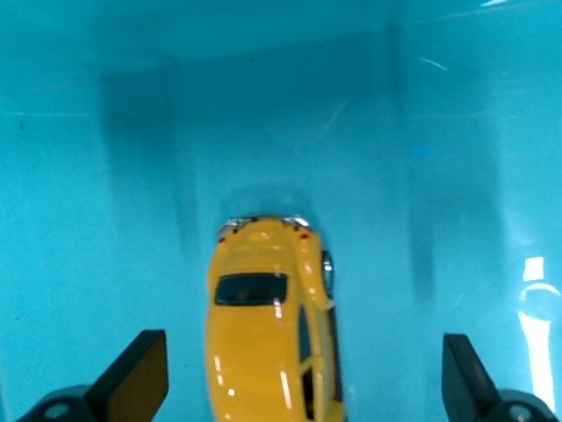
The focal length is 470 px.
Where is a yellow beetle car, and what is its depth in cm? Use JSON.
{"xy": [273, 366], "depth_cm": 16.4}
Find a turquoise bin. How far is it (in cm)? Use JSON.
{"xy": [466, 72], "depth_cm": 17.4}
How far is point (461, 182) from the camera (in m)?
0.179
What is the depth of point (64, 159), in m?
0.210
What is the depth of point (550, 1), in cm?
16.6
